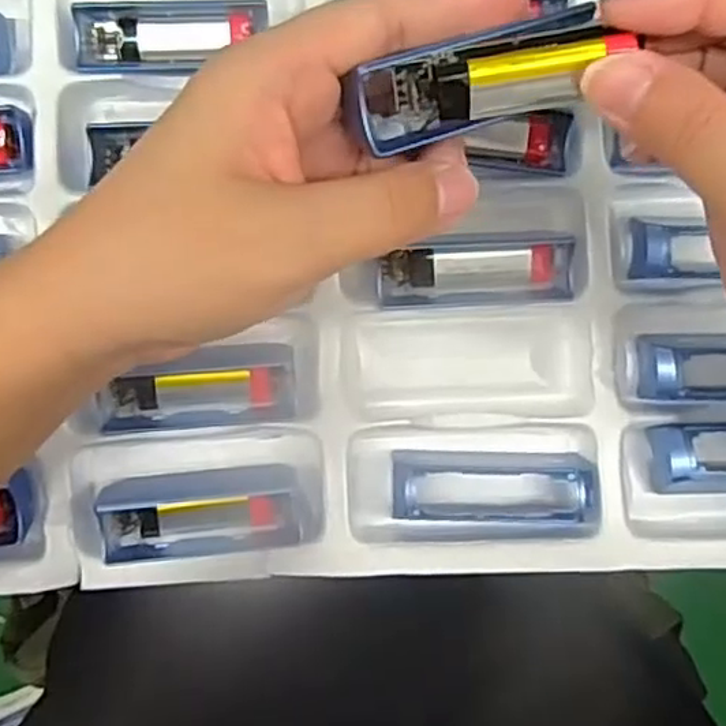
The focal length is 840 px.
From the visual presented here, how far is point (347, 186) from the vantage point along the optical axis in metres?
0.218

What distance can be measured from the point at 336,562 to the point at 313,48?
0.662 feet

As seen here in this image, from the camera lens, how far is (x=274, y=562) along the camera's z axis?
13.35 inches

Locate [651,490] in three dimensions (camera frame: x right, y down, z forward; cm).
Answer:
(12.0, 5.2, 36.1)

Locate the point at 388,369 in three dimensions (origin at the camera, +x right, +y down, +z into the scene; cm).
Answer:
(1.0, 0.2, 35.5)

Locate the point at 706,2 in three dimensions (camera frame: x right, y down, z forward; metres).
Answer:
(0.087, -0.092, 0.205)

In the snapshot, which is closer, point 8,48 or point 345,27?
point 345,27

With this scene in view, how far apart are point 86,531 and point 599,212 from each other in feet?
0.798

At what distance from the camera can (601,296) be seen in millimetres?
342

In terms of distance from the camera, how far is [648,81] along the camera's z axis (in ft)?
0.694

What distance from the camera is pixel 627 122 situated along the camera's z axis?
21.8 cm

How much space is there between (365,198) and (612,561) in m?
0.203

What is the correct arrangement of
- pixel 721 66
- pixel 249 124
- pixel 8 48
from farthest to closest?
pixel 8 48 > pixel 721 66 > pixel 249 124

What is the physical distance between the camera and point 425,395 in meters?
0.357

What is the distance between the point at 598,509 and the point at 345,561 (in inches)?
3.99

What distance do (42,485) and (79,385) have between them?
11.1 cm

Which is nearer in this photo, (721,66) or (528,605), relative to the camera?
(721,66)

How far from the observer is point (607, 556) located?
0.347 m

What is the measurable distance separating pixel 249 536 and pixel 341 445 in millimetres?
51

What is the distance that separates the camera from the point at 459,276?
337 millimetres

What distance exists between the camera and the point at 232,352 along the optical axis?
34.3cm

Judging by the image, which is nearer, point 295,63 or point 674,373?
point 295,63

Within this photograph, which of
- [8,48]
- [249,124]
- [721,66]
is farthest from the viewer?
[8,48]
